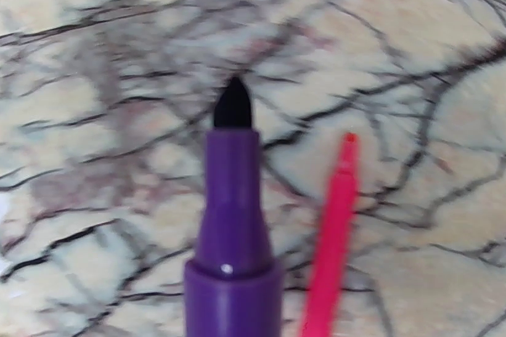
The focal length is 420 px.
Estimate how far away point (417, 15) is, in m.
0.248
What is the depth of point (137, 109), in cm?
24.7
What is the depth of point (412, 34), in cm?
24.4
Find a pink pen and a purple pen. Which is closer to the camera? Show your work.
Pink pen: at (330, 255), depth ≈ 19.1 cm
Purple pen: at (232, 292), depth ≈ 5.0 cm
Compare the depths: 5.0 < 19.1
Closer: purple pen
